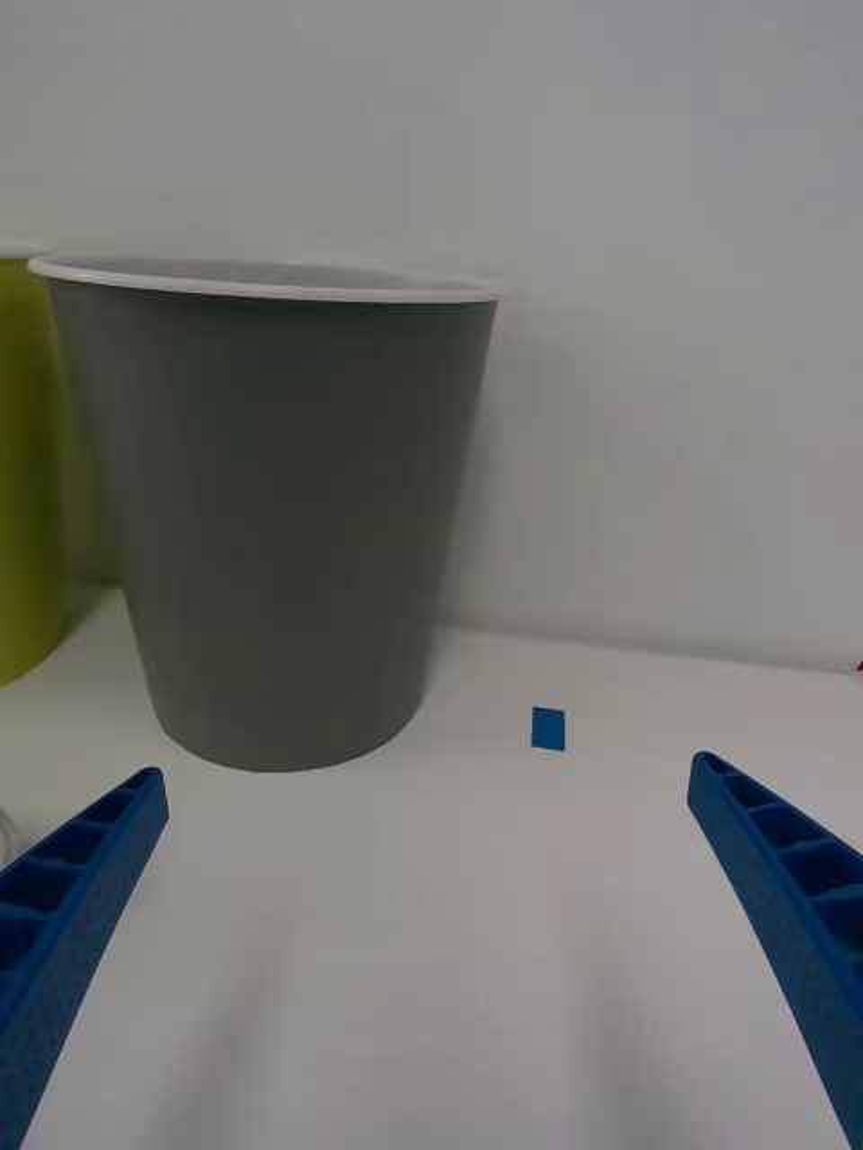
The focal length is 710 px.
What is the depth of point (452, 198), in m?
0.377
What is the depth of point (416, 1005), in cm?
25.2
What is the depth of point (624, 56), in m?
0.345
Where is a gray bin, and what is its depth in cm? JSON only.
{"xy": [283, 493], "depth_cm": 27.8}
